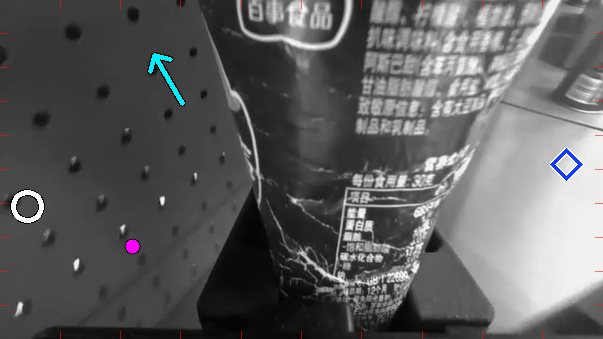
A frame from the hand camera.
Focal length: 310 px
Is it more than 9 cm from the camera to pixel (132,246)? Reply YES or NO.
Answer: YES
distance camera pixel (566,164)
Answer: 36.0 cm
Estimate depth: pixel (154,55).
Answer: 14.0 cm
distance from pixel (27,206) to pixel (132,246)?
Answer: 6.0 cm
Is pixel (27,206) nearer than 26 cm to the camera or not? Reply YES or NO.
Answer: YES
